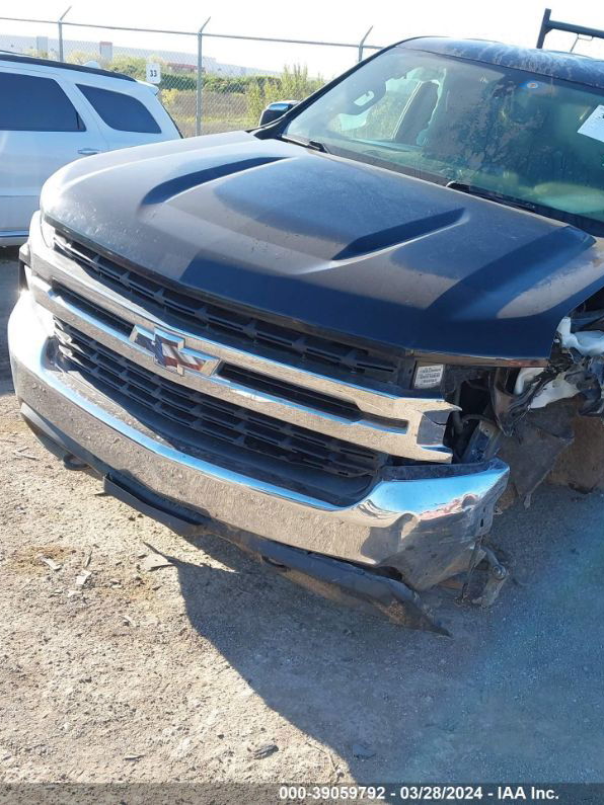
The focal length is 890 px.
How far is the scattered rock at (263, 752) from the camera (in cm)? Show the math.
Edges: (251, 754), (278, 747)
True span ≈ 8.6 cm
Span in pixels = √((278 − 251)² + (754 − 747)²) = 28 px
Distance from the camera = focal length × true span ÷ span in pixels = 890 × 8.6 ÷ 28 = 273.4 cm
